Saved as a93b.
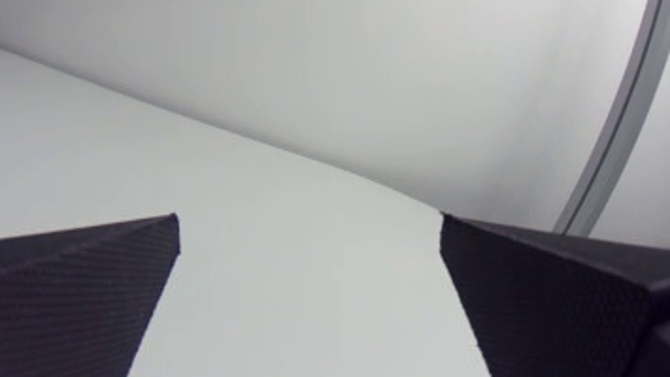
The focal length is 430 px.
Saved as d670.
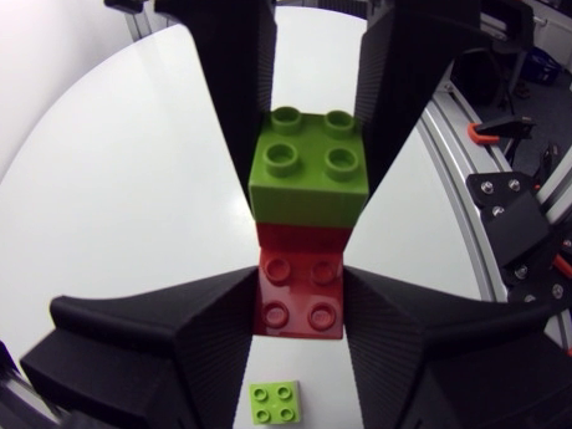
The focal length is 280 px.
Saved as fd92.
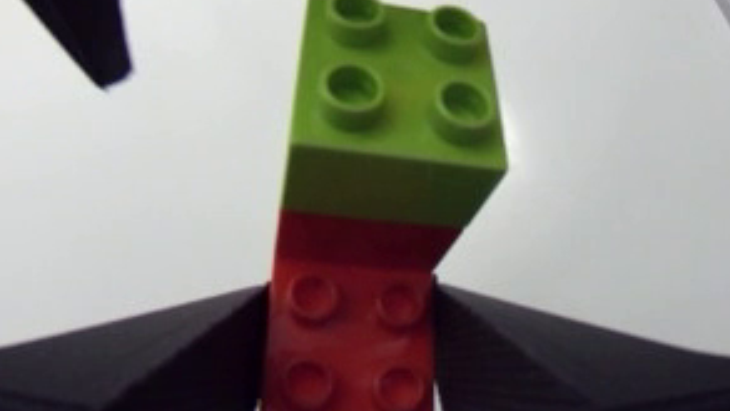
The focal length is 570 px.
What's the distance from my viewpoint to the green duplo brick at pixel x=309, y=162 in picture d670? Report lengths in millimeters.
75 mm
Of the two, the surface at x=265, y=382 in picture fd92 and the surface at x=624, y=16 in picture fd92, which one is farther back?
The surface at x=624, y=16 in picture fd92
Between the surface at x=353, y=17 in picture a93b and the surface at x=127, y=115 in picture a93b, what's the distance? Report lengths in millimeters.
432 mm
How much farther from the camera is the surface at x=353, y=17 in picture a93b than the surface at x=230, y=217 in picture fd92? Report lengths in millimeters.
411 mm
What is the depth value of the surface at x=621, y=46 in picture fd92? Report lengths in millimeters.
279 mm
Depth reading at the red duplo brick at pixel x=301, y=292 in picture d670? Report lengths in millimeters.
99 mm
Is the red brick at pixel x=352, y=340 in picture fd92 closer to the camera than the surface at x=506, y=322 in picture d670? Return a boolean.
False
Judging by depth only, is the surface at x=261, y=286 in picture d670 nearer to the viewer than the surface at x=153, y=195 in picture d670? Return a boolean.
True
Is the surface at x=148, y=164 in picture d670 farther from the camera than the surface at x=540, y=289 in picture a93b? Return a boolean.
True
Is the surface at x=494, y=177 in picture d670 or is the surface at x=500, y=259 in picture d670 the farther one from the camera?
The surface at x=494, y=177 in picture d670
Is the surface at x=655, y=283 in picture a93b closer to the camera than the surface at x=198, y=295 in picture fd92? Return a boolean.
True
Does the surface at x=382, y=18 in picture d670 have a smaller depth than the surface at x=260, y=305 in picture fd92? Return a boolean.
True
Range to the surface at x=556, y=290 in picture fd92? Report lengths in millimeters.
233 mm
